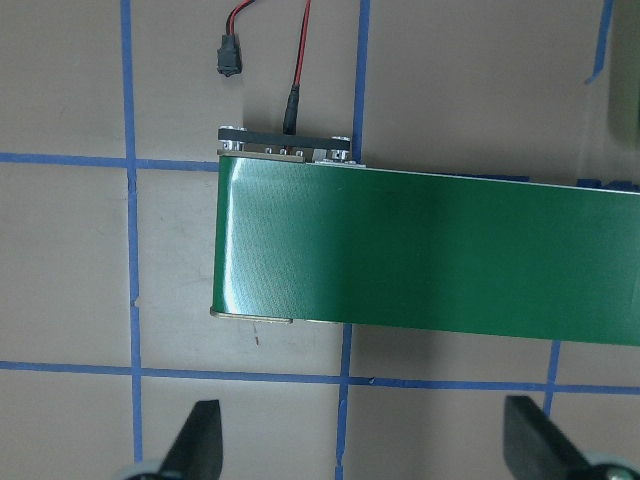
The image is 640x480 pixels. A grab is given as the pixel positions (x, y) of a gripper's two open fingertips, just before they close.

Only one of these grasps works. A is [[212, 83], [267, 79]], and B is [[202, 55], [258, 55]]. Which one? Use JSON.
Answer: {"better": "B", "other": "slips"}

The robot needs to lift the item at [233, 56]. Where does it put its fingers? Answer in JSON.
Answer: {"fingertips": [[209, 56], [250, 54]]}

